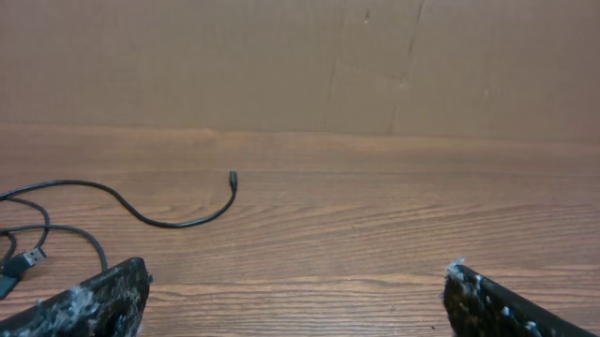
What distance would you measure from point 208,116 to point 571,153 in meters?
0.791

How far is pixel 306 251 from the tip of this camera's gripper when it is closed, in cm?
25.0

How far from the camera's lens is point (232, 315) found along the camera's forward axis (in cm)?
26.3

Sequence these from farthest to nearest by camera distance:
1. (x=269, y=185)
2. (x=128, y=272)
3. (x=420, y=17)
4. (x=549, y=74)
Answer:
(x=549, y=74), (x=420, y=17), (x=269, y=185), (x=128, y=272)

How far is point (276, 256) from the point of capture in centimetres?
32.7

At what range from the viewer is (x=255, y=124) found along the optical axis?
0.614 metres

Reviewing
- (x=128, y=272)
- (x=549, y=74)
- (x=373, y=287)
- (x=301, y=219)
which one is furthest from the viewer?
(x=549, y=74)

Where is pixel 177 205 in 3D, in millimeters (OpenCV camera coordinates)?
(-157, 46, 387)

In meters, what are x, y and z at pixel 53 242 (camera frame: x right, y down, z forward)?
(-0.257, 0.076, 0.313)

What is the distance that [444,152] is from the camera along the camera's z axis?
0.612 meters

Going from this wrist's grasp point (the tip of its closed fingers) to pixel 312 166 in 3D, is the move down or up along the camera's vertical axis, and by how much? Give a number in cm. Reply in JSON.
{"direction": "up", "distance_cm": 4.0}

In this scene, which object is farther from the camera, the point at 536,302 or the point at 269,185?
the point at 269,185

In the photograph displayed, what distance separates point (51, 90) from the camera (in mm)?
529

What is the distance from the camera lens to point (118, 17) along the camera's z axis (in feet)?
1.612

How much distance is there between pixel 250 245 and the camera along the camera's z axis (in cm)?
33.9

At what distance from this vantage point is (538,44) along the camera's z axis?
2.019 feet

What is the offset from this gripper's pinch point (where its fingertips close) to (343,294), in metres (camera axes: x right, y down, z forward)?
(0.042, 0.087, 0.198)

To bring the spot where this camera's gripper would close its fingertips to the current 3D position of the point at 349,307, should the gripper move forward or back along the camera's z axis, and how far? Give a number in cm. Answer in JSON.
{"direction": "forward", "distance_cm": 18.7}

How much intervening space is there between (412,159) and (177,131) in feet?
1.458

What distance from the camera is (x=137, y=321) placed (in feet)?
0.295

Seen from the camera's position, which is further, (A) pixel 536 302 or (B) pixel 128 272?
(A) pixel 536 302

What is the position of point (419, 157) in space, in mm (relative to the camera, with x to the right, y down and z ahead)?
(226, -23, 578)

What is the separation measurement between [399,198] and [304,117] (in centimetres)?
26.7

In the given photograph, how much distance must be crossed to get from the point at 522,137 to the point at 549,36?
0.737 ft

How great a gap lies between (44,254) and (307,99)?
1.522 feet

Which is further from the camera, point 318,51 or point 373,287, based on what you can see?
point 318,51

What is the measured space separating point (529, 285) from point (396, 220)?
0.508ft
